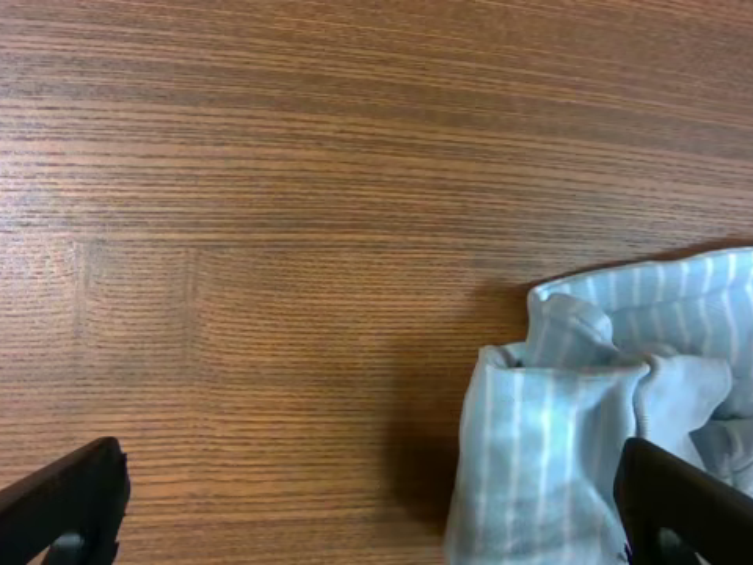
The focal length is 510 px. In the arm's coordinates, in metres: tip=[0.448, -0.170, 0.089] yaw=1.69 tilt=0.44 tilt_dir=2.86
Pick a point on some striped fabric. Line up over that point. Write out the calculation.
Striped fabric: at (745, 320)
Spot straight below the gripper: (326, 359)
Offset right in the image ≈ 0.175 m
Offset up in the image ≈ 0.013 m
Image right, in the arm's axes = (cos(yaw), sin(yaw)) = (cos(1.69), sin(1.69)) = (-0.119, 0.993)
Image up, in the arm's axes = (-sin(yaw), cos(yaw)) = (-0.993, -0.119)
Move = offset right × image right + offset up × image up = 0.175 × (-0.119, 0.993) + 0.013 × (-0.993, -0.119) = (-0.034, 0.172) m
Target = tip + move = (0.448, -0.170) + (-0.034, 0.172) = (0.414, 0.002) m
Length of the move = √((-0.034)² + 0.172²) = 0.175 m
Lined up to begin with (within 0.02 m)? 0.175 ≥ 0.02, so no
